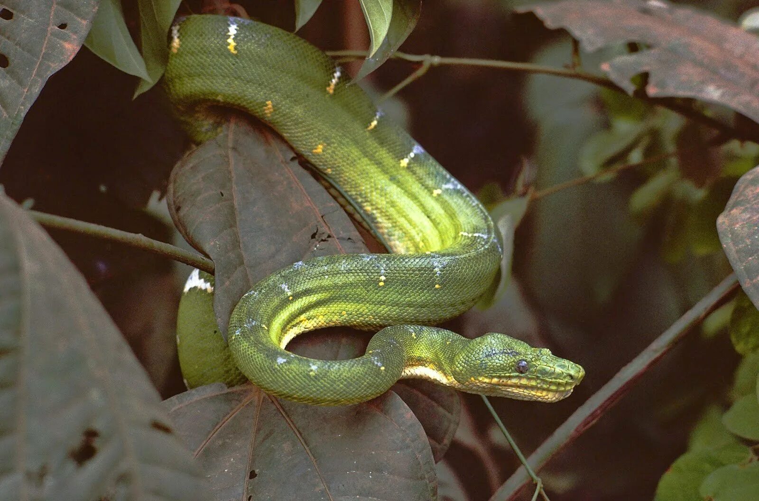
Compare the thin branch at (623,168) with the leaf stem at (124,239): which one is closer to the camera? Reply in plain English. Checking the thin branch at (623,168) against the leaf stem at (124,239), the one with less depth is the leaf stem.
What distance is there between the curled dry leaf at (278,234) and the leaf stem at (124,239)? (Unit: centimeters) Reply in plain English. In the real scene, the curled dry leaf at (278,234) and the leaf stem at (124,239) are separated by 7.4 cm, point to point.
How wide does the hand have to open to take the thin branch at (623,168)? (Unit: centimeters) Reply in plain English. A grasp on the thin branch at (623,168) requires a jaw opening of about 0.3 cm.
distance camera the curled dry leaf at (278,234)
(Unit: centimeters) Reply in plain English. The camera is separated from the curled dry leaf at (278,234) by 35.6 cm.
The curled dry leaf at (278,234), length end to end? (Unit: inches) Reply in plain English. Tip to tip, the curled dry leaf at (278,234) measures about 6.4 in.
